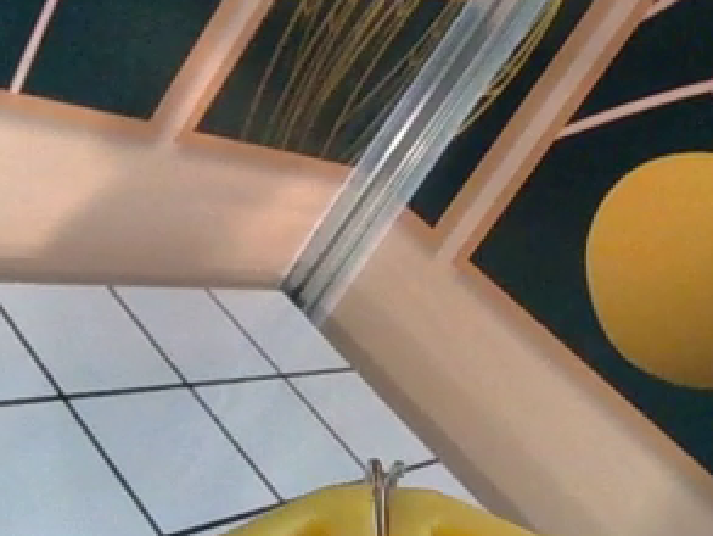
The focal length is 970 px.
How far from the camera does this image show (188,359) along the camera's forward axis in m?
0.643

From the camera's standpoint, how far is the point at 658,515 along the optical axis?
736 mm

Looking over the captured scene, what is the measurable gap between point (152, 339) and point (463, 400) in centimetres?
29.9

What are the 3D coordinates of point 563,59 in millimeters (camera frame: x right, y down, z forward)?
(171, -172, 783)

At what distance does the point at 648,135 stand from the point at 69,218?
437 millimetres

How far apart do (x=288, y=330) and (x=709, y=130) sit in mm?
358

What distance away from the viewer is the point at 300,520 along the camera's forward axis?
0.085 metres

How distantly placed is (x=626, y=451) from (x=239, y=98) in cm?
39.6

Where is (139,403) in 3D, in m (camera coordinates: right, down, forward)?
(-0.126, 0.078, 0.569)

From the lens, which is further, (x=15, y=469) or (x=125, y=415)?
(x=125, y=415)

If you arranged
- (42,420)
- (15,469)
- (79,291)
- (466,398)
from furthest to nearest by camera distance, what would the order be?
(466,398) > (79,291) > (42,420) > (15,469)

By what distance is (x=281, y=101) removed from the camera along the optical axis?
70.7 cm

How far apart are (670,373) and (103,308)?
418 millimetres

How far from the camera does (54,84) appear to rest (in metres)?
0.552

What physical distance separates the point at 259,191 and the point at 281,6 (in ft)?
0.573

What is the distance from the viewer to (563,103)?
2.569 feet

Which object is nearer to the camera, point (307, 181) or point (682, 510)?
point (682, 510)

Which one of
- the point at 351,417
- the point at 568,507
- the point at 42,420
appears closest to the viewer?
the point at 42,420

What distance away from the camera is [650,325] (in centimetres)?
74.2

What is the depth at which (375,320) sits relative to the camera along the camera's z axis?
0.872 meters

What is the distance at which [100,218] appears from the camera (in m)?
0.656

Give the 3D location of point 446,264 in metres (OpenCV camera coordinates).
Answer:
(0.078, -0.004, 0.837)

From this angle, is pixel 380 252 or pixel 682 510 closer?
pixel 682 510
